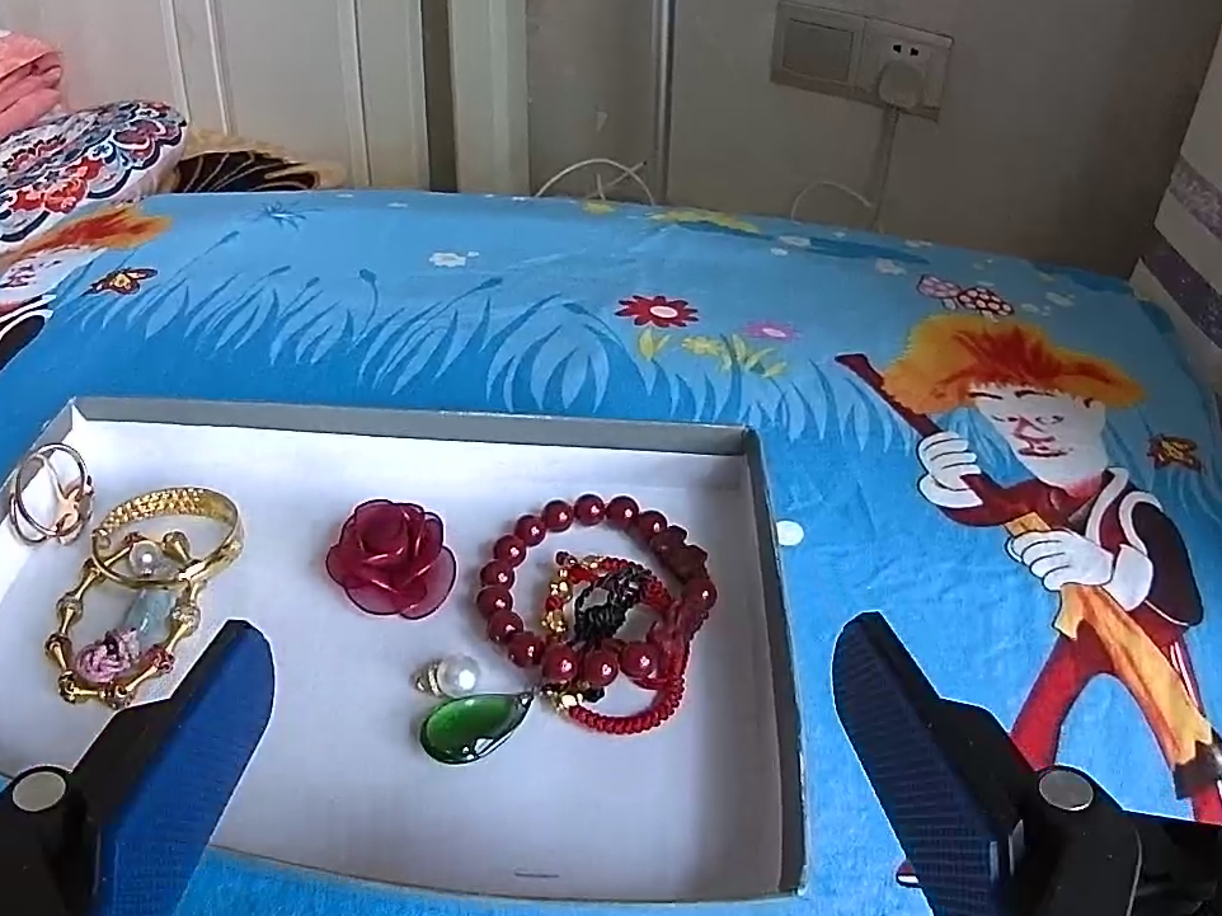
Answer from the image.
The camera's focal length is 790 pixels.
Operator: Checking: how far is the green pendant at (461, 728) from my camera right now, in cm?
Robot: I'd estimate 22 centimetres.
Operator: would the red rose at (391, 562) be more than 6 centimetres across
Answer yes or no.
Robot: No
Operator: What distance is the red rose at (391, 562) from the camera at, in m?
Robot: The depth is 0.25 metres.
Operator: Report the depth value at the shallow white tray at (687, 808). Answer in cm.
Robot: Maybe 20 centimetres.
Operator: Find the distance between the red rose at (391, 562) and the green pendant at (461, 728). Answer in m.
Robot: About 0.06 metres, straight-line.
